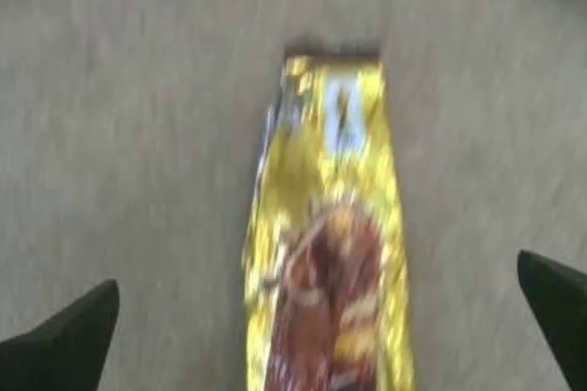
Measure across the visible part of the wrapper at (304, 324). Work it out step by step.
True size ≈ 6.6 cm
Edges: (248, 329), (407, 317)
Size in pixels = √((407 − 248)² + (329 − 317)²) = 159 px
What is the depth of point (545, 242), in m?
0.24
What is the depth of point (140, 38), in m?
0.24
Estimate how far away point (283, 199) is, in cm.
21.3
